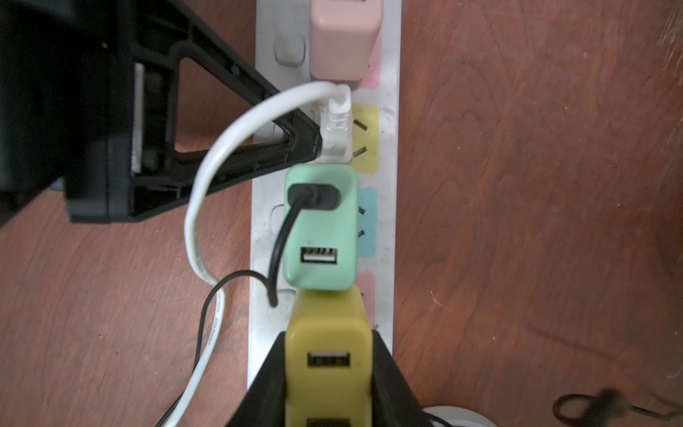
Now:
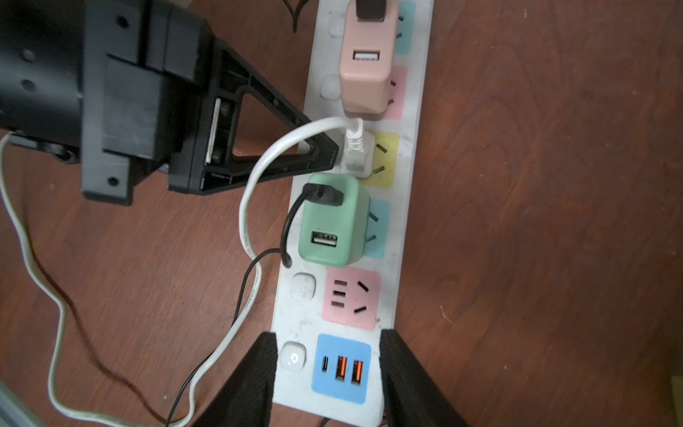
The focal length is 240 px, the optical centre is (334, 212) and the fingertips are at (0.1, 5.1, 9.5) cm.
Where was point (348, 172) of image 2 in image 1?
[326, 159]
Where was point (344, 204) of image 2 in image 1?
[342, 206]
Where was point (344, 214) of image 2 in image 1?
[342, 219]
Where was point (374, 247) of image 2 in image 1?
[363, 245]
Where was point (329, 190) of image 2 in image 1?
[330, 192]
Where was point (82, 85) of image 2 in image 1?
out of view
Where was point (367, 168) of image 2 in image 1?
[348, 151]
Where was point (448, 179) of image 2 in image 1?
[427, 155]
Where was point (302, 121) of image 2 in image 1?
[271, 93]
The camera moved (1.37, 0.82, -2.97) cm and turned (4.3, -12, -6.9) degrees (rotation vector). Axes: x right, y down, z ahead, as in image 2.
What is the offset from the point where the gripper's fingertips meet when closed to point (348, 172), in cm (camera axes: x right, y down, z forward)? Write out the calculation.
Match in image 1: (326, 159)
Lens distortion: small
Without the rotation = (326, 159) rotated by (-4.3, 12, 6.9) degrees = (382, 179)
Disparity in x = 382 - 348 = 34 px
Pixels from centre = 382 - 334 = 48 px
Depth = (focal length * move right - pixels from centre * move ahead) / disparity = (240 * 1.37 - 48 * (-2.97)) / 34 = (328.8 - (-142.56)) / 34 = 471.36 / 34 = 13.9 cm
Right of the camera: about 0.8 cm
Down from the camera: about -2.1 cm
From the fingertips = (right, down, depth) - fingertips = (0.8, -2.1, 13.9) - (0.1, 5.1, 9.5) = (0.7, -7.2, 4.4) cm
Would the fingertips close on that exact spot? no
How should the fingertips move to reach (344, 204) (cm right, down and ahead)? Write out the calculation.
Match in image 1: (342, 206)
Lens distortion: small
Without the rotation = (342, 206) rotated by (-4.3, 12, 6.9) degrees = (393, 228)
Disparity in x = 393 - 344 = 49 px
Pixels from centre = 393 - 334 = 59 px
Depth = (focal length * move right - pixels from centre * move ahead) / disparity = (240 * 1.37 - 59 * (-2.97)) / 49 = (328.8 - (-175.23)) / 49 = 504.03 / 49 = 10.3 cm
Right of the camera = (x - centre x) * depth / focal length = (344 - 334) * 10.3 / 240 = 0.4 cm
Down from the camera = (y - centre y) * depth / focal length = (204 - 212) * 10.3 / 240 = -0.3 cm
From the fingertips = (right, down, depth) - fingertips = (0.4, -0.3, 10.3) - (0.1, 5.1, 9.5) = (0.3, -5.4, 0.8) cm
Would the fingertips close on that exact spot? no
